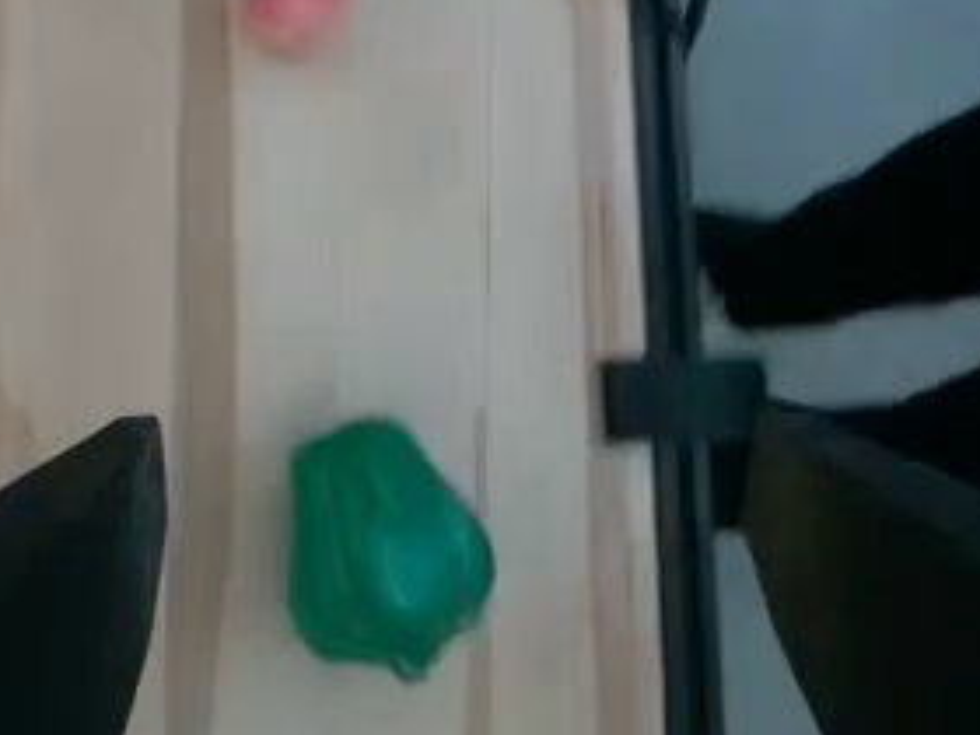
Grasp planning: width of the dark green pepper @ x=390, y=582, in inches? 1.8 inches
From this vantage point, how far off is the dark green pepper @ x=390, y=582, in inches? 9.7 inches
